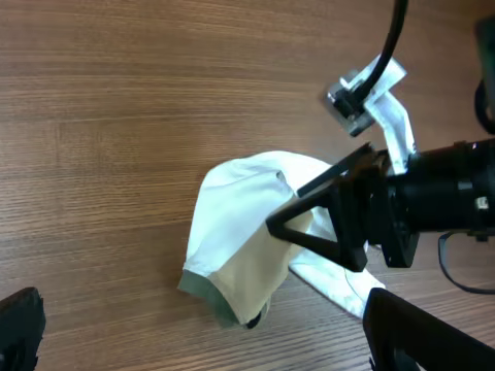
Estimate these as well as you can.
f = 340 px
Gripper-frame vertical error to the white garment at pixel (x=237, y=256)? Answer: Shift 118 mm down.
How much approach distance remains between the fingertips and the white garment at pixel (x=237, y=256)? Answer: About 174 mm along the axis.
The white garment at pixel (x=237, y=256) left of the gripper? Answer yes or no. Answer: no
